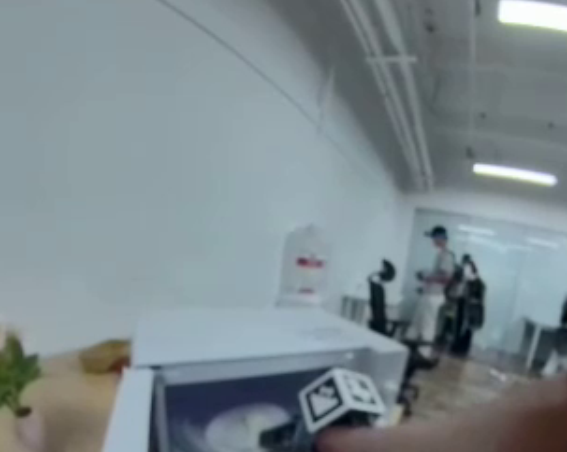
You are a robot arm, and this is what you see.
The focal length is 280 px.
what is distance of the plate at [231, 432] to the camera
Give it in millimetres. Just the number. 408
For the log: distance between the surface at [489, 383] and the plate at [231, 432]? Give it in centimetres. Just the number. 337.7
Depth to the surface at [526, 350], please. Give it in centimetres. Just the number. 336.1
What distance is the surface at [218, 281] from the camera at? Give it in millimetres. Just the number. 1448
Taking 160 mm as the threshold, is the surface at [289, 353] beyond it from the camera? Yep
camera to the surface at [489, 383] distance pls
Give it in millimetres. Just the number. 2358
